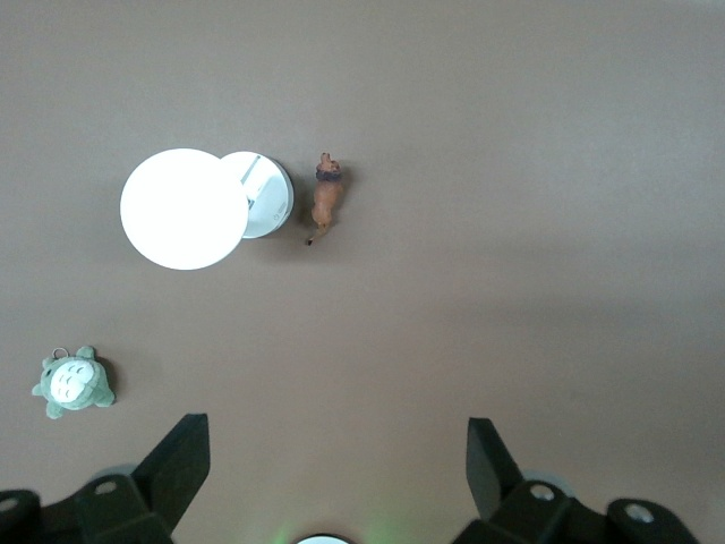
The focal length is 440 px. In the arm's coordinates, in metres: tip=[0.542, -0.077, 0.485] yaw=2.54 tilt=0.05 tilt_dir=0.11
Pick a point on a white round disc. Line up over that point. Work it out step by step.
White round disc: pixel (185, 209)
Where the gripper would land: (371, 279)
Offset right in the image ~ -0.169 m
Offset up in the image ~ 0.100 m
Image right, in the arm's axes = (cos(yaw), sin(yaw)) = (cos(2.54), sin(2.54)) = (-0.824, 0.566)
Image up, in the arm's axes = (-sin(yaw), cos(yaw)) = (-0.566, -0.824)
Move = offset right * image right + offset up * image up = -0.169 * (-0.824, 0.566) + 0.100 * (-0.566, -0.824) = (0.083, -0.178) m
Target = tip + move = (0.542, -0.077) + (0.083, -0.178) = (0.625, -0.255) m
Length of the move = sqrt(0.083**2 + (-0.178)**2) = 0.196 m
Already lined up (within 0.02 m)? 0.196 >= 0.02, so no
